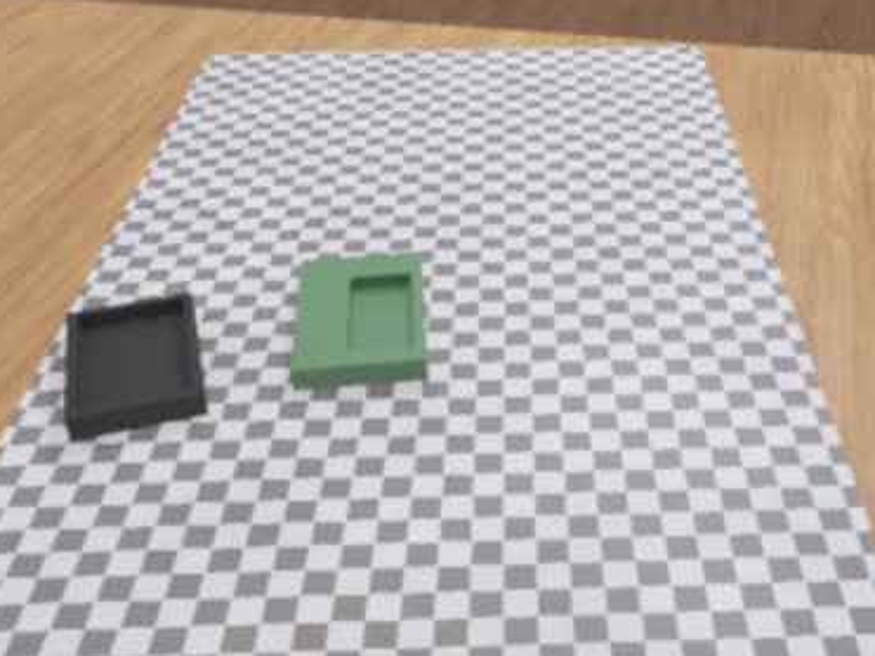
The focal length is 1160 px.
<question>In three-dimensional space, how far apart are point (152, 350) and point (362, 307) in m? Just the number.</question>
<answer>0.096</answer>
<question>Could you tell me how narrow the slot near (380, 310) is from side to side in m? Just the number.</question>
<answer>0.030</answer>
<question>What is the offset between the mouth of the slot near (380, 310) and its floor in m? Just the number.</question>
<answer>0.008</answer>
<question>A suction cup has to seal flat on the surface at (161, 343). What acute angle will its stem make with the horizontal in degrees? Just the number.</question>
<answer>90</answer>
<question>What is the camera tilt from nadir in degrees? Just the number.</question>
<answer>54</answer>
